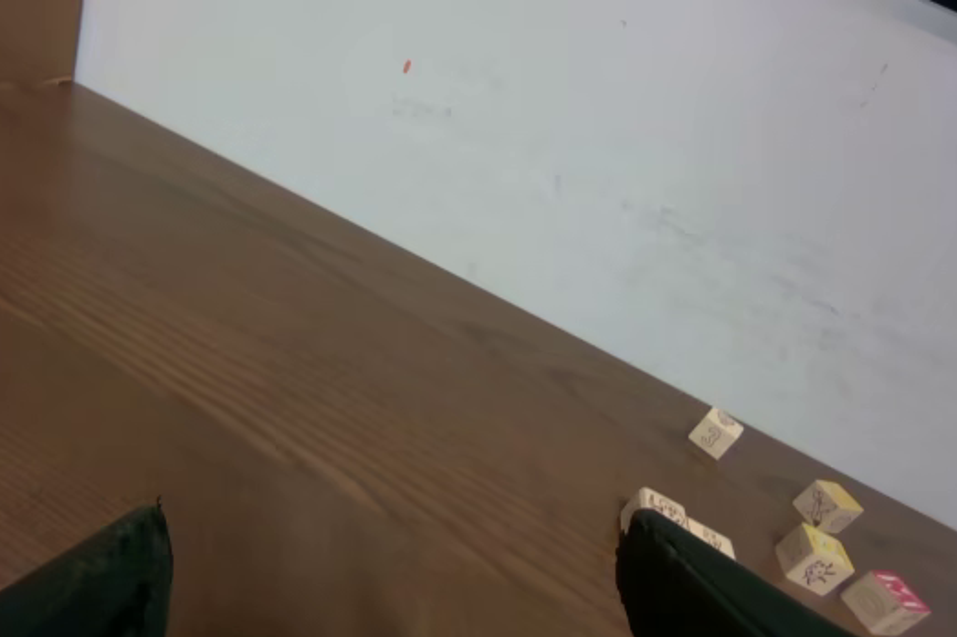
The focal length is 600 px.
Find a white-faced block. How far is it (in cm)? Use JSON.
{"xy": [813, 555], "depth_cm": 40.5}
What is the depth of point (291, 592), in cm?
26.9
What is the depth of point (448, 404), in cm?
43.6
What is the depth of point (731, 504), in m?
0.467
